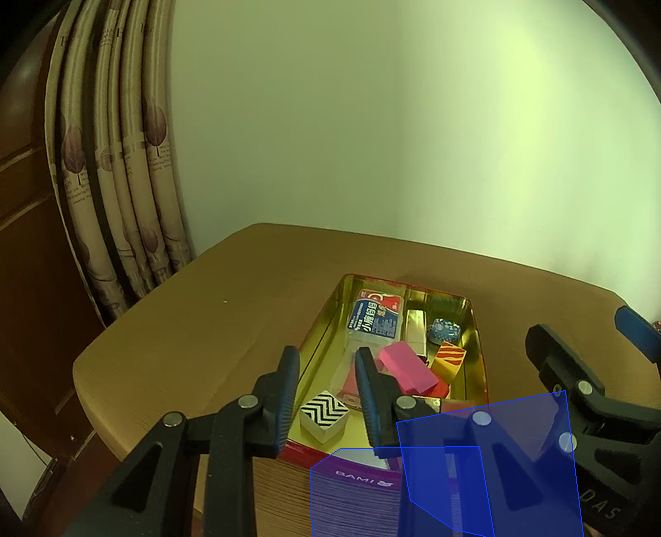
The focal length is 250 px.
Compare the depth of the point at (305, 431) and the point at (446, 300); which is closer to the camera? The point at (305, 431).
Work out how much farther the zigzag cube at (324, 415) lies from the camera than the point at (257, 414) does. Approximately 4.2 in.
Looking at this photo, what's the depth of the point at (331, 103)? Approximately 18.1 in.
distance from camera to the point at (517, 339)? Approximately 11.1 in.
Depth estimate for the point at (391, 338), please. Approximately 10.0 in.
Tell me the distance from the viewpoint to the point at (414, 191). Approximately 21.2 in.
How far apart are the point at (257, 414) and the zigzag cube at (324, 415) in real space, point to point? Approximately 5.0 in.
